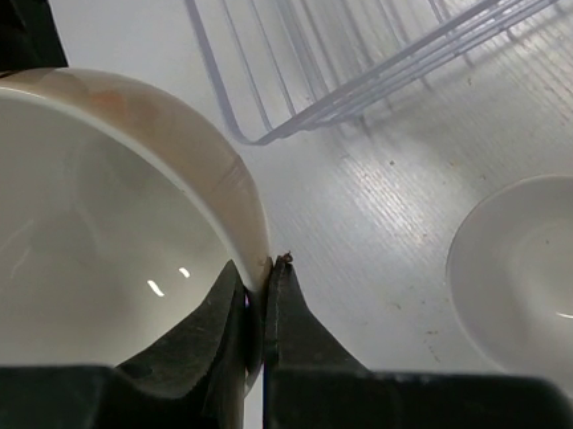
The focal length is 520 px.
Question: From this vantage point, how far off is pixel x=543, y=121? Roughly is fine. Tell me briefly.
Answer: 323 mm.

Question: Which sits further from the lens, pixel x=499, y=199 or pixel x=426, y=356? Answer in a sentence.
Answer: The farther one is pixel x=426, y=356.

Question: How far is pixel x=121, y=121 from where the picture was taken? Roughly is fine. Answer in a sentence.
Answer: I'd estimate 113 mm.

